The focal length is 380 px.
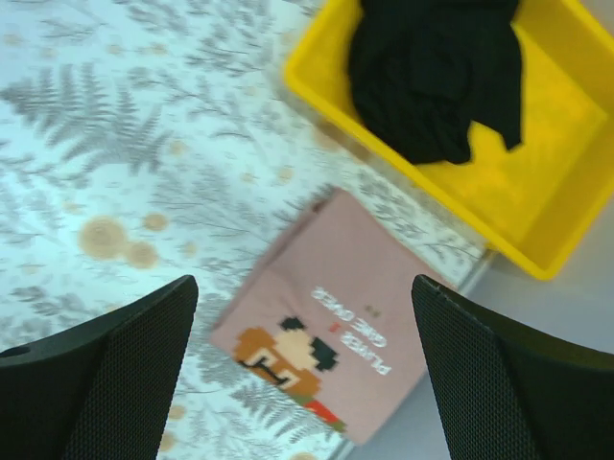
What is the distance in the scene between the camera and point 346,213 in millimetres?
390

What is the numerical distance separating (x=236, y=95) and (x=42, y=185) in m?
0.21

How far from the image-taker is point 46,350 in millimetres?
76

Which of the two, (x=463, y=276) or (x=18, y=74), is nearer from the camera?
(x=18, y=74)

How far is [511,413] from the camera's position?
0.252 ft

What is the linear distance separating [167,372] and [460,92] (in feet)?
1.25

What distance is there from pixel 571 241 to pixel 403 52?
289 mm

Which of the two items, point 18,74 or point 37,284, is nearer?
point 18,74

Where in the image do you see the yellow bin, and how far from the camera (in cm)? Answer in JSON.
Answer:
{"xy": [538, 192], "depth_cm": 47.1}

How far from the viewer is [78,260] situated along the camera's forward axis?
1.267 ft

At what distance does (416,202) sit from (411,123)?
0.331 feet

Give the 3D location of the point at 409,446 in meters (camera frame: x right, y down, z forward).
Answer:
(0.123, 0.256, 0.452)

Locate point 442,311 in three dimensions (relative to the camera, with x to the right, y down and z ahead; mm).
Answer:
(42, 24, 116)

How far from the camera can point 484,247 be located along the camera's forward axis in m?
0.47

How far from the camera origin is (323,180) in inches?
16.59

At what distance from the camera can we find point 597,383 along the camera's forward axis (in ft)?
0.18

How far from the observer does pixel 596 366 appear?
0.206ft

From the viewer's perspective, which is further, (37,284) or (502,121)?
(502,121)
